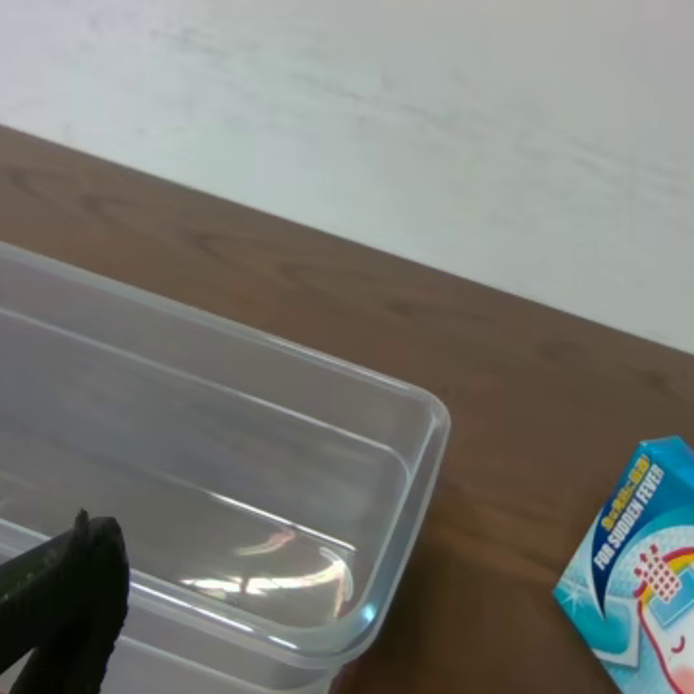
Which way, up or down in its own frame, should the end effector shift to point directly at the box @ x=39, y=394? Down
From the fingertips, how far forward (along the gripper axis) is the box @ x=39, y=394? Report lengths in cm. 19.1 centimeters
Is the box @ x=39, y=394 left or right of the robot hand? Left
